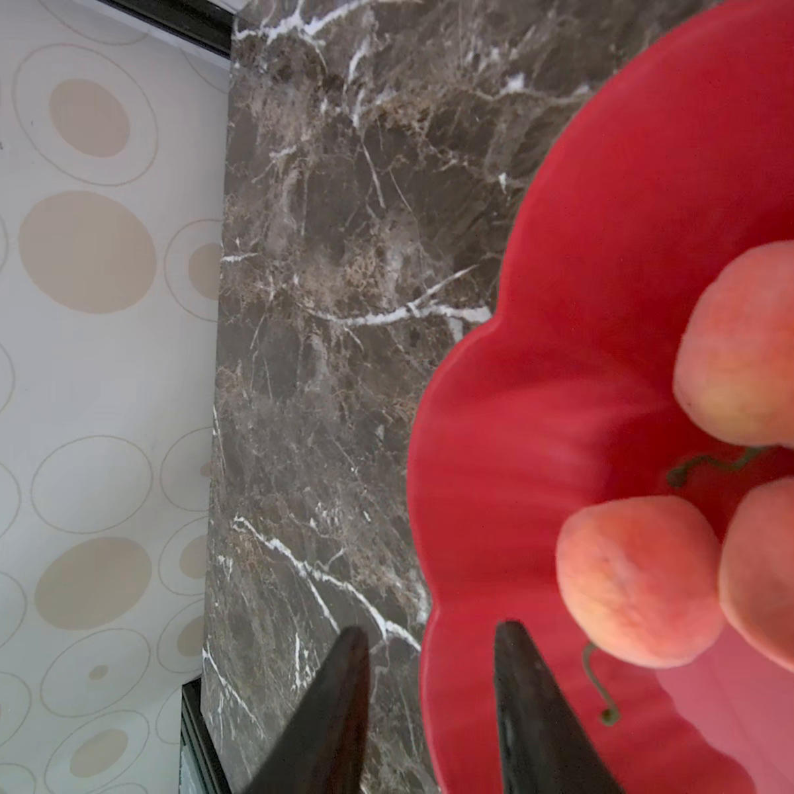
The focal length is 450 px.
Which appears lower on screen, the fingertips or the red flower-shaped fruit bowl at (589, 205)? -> The fingertips are lower in the camera image.
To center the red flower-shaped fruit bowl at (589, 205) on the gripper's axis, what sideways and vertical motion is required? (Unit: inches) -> The in-plane displacement from the gripper axis to the red flower-shaped fruit bowl at (589, 205) amounts to 1.5 inches to the right and 3.1 inches up.
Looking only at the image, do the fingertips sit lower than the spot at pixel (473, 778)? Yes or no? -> No.
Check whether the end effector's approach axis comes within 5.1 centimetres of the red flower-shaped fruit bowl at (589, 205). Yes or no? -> No
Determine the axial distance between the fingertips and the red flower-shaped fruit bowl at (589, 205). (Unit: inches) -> Along where the gripper points, the separation between its tips and the red flower-shaped fruit bowl at (589, 205) is 2.1 inches.
